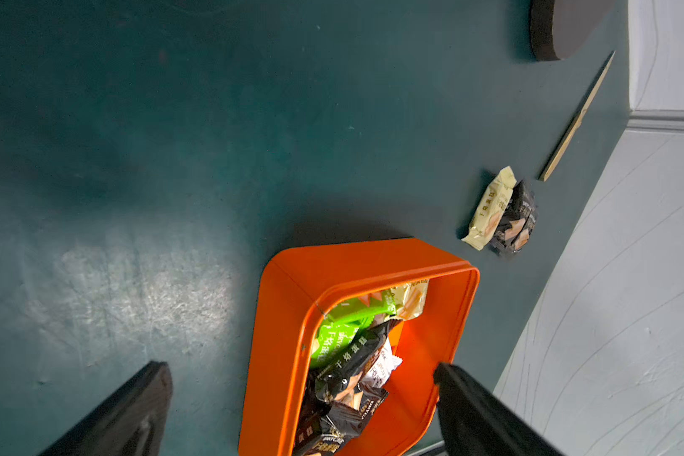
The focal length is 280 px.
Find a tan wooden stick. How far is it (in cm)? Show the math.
Pixel: (594, 90)
Opposite edges: (542, 181), (611, 63)
Span in the image = sqrt((611 - 542)^2 + (181 - 63)^2) = 137 px
Real span: about 21.0 cm
Distance = focal length * real span / span in the image = 280 * 21.0 / 137 = 42.9 cm
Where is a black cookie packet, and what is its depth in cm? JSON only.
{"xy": [518, 220], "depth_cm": 34.6}
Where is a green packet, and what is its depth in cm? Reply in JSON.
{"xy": [353, 314], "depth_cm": 18.3}
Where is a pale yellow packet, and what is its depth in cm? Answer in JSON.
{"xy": [496, 196], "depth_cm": 31.2}
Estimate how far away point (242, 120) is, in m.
0.149
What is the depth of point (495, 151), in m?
0.309
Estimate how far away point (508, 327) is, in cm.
53.6
